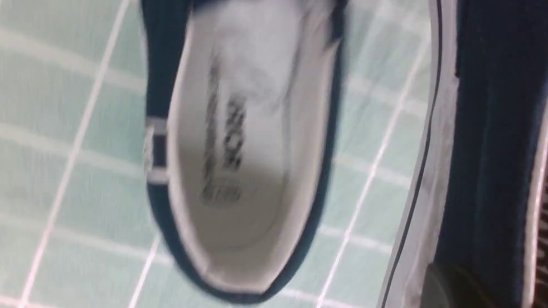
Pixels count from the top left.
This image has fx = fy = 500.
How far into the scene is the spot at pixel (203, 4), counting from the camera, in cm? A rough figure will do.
roughly 17 cm

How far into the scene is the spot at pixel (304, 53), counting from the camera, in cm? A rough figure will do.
roughly 21 cm

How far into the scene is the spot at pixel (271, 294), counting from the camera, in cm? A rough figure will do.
roughly 18 cm

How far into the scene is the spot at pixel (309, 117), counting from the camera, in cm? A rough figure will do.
roughly 20 cm

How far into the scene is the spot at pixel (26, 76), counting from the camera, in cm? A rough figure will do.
roughly 22 cm

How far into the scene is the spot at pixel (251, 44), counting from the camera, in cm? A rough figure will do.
roughly 21 cm

